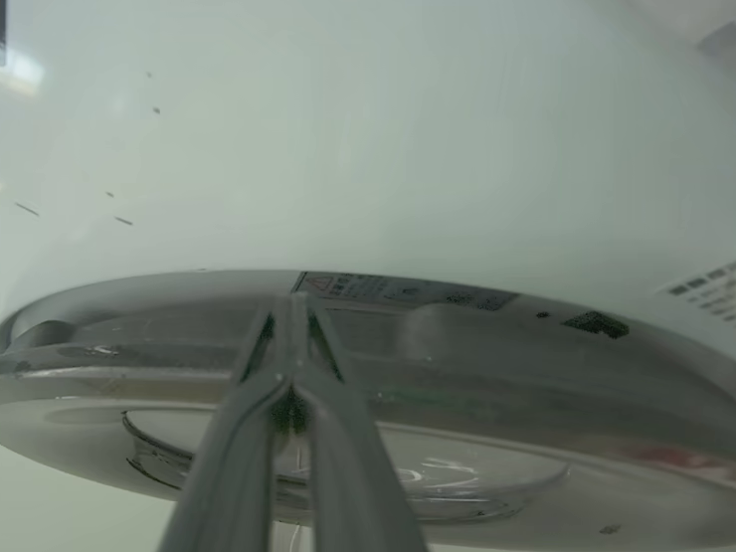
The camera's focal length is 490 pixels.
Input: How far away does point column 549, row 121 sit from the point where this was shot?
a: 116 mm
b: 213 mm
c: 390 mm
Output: a
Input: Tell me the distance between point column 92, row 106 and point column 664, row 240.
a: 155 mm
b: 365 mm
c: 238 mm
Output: a
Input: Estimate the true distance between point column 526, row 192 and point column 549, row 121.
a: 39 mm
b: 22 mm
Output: b
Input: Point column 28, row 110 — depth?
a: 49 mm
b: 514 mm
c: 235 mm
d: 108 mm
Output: d
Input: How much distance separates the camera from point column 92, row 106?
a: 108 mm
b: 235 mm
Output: a
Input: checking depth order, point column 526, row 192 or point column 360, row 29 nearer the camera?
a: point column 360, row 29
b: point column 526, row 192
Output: a
